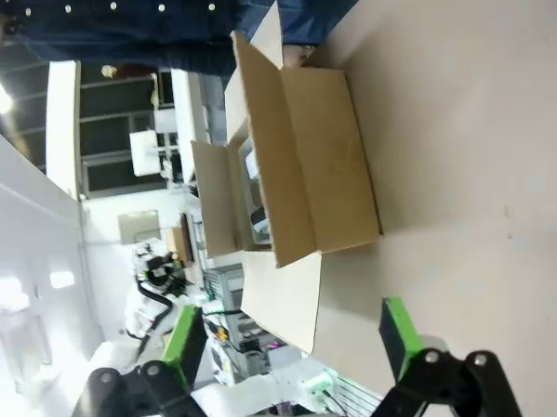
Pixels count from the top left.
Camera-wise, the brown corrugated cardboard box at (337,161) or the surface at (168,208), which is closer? The brown corrugated cardboard box at (337,161).
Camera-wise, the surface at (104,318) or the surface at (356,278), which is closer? The surface at (356,278).
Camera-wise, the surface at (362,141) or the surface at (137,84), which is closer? The surface at (362,141).
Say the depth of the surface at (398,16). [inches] ~13.4 inches.
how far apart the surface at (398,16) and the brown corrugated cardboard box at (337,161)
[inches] ~8.0 inches.
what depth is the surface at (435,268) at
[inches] ~14.2 inches.
